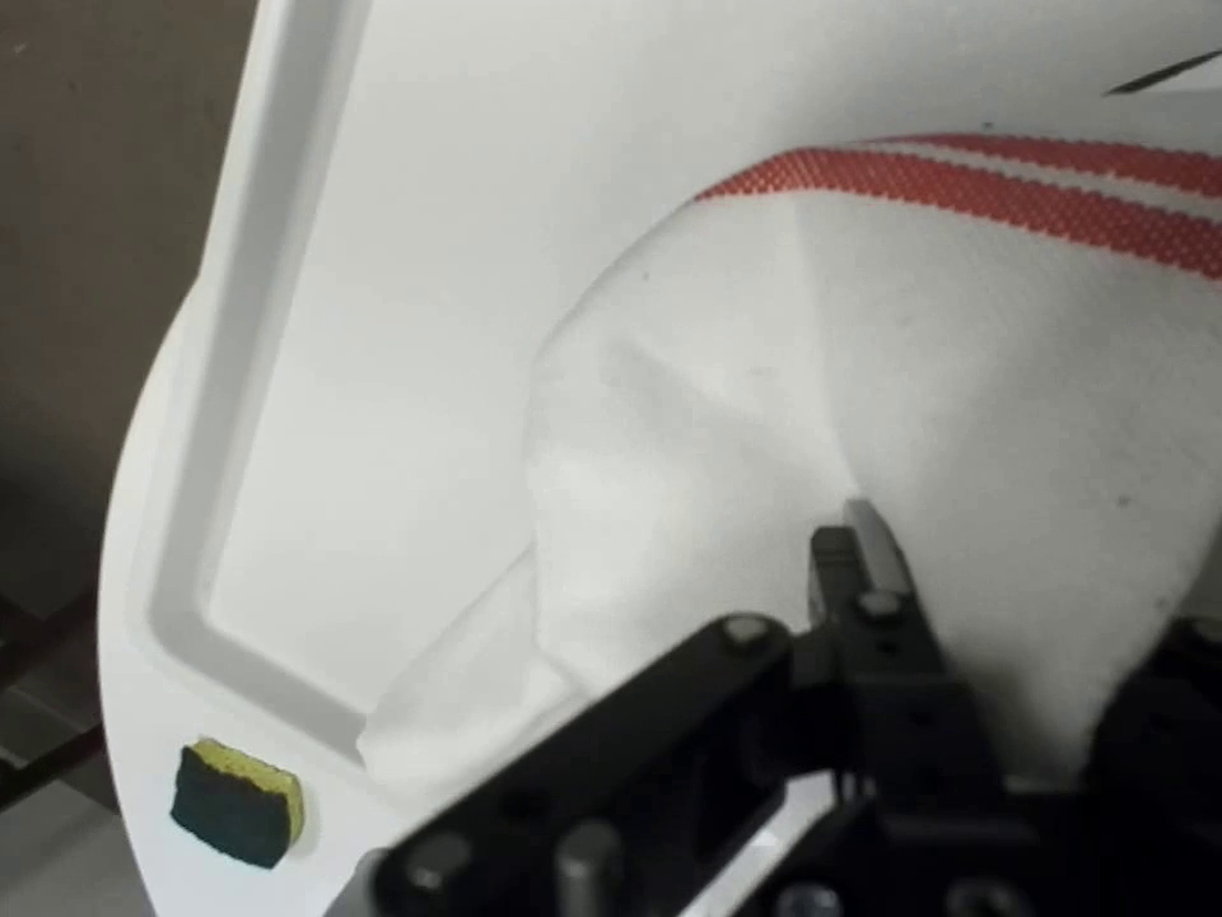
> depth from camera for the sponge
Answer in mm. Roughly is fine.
474
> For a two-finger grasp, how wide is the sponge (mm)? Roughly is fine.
73
